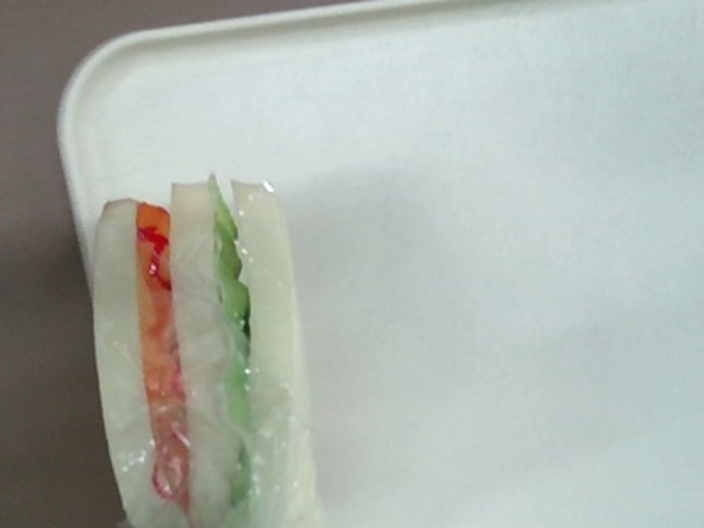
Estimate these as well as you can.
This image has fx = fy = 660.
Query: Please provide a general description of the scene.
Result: A layered sandwich in clear wrapping rests at the left side of a pale tray with a raised rim and a rounded corner. Red-orange and green fillings are visible between its white layers. The rest of the visible tray is empty, and a dark greyish-brown surface lies beyond it.
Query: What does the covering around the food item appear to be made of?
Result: It appears to be made of thin, transparent plastic film.
Query: In terms of distance to the camera, which is greater: the wrapped sandwich at x=202, y=393 or the cream tray at x=577, y=304?
Result: The cream tray
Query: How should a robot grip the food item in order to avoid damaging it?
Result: Gently, with light, even pressure.
Query: Relative to the camera, is pixel x=411, y=274 nearer than pixel x=289, y=296?
Result: Nope
